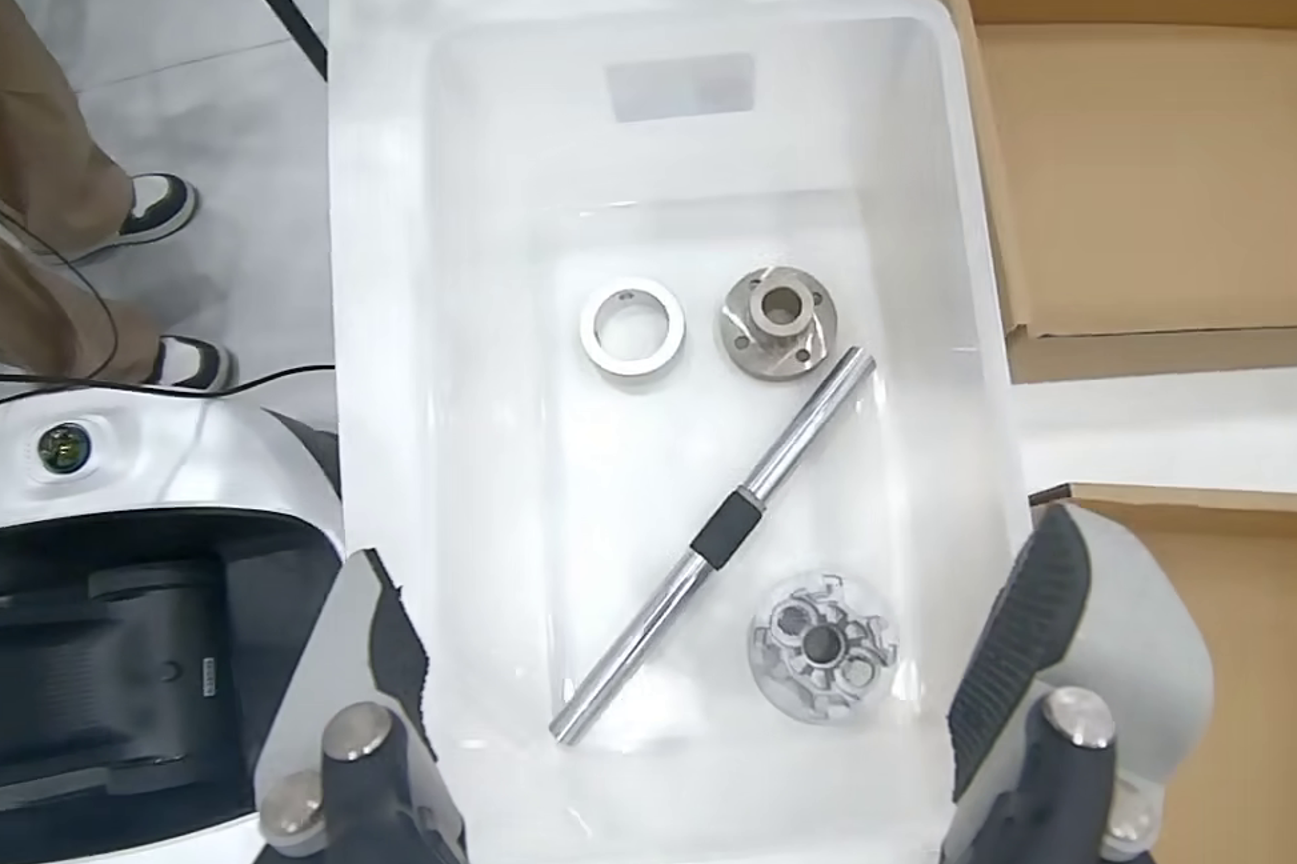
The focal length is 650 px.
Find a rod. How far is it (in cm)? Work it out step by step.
Position in the image: (735, 518)
Endpoints: (559, 742), (865, 352)
Apparent size = sqrt((865 - 559)**2 + (742 - 352)**2) = 496 px
Actual size ~ 22.9 cm
Distance = focal length * actual size / apparent size = 650 * 22.9 / 496 = 30.0 cm
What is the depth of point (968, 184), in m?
0.23
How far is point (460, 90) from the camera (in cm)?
25.6
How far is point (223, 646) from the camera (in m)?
0.67
